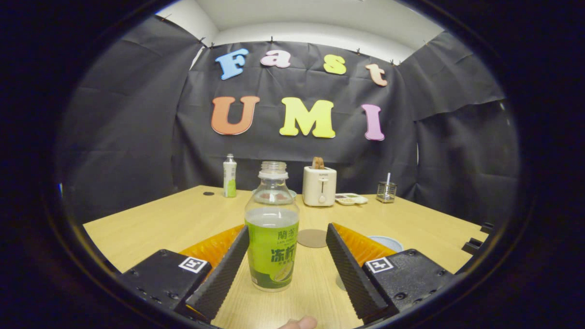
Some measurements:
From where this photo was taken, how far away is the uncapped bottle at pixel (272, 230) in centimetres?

12.7

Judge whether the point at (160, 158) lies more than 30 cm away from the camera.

yes

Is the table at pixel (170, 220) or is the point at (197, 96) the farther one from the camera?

point at (197, 96)

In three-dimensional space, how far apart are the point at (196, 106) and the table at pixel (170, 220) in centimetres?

83.9

